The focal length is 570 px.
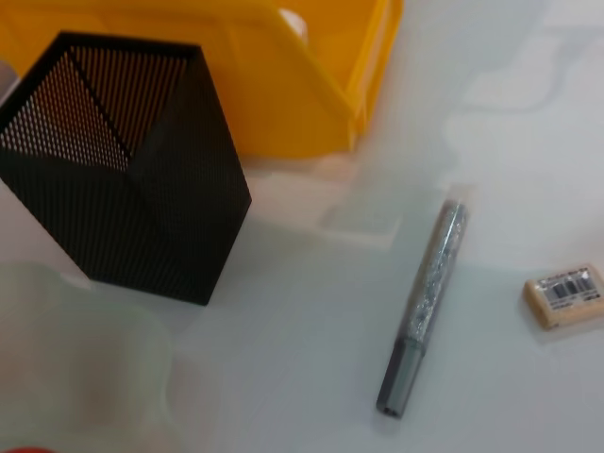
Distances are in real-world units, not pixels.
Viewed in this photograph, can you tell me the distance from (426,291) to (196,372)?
118 mm

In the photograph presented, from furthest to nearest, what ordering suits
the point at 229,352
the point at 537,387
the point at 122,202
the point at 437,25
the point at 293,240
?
the point at 437,25 > the point at 293,240 > the point at 229,352 > the point at 537,387 > the point at 122,202

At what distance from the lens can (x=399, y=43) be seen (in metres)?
0.396

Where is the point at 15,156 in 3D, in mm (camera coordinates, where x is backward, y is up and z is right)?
(-223, 28, -108)

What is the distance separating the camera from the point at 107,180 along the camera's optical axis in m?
0.218

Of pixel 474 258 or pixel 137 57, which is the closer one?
pixel 137 57

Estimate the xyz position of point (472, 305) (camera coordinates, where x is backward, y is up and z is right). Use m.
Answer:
(-0.282, -0.037, 0.086)

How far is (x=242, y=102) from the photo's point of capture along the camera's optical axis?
0.987 ft

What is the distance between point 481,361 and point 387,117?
16.4 centimetres

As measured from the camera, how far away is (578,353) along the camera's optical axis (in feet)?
0.859

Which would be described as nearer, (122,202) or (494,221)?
(122,202)

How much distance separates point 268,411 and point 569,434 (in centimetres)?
12.9

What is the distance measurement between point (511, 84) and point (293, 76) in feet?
0.531

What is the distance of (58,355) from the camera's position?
0.850ft

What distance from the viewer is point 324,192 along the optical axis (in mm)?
333

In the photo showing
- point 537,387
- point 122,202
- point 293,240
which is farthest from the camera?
point 293,240

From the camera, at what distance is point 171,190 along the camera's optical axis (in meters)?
0.238

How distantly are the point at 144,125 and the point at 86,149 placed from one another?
0.102ft

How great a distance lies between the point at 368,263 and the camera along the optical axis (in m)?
0.302

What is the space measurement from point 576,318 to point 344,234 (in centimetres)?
11.9

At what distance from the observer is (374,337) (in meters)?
0.279

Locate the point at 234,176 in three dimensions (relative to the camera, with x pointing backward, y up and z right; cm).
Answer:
(-29.8, 2.8, -3.2)

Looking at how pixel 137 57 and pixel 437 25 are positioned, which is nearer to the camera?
pixel 137 57
